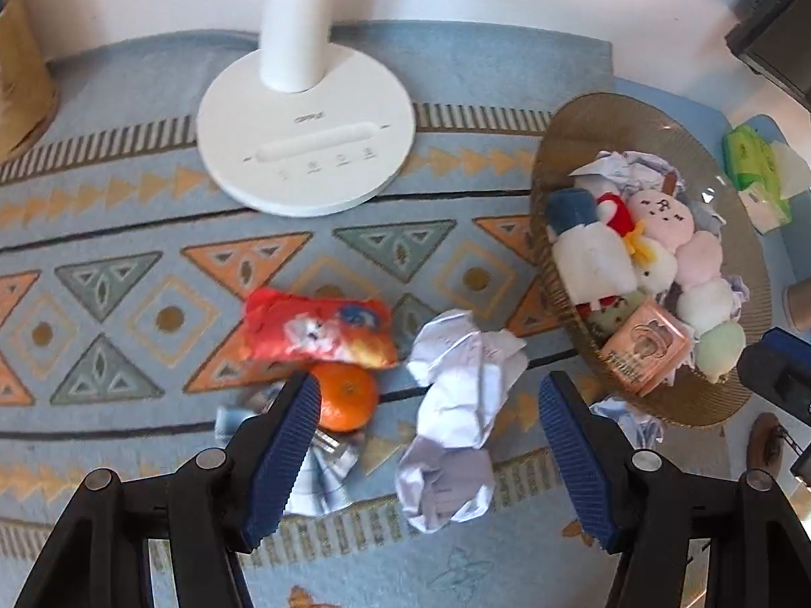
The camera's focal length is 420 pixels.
[request] distance camera the brown tray at 592,123
[reply] Roughly 29.4cm
[request] how long is the thing, the orange-red snack packet at 286,326
[reply] Roughly 7.9cm
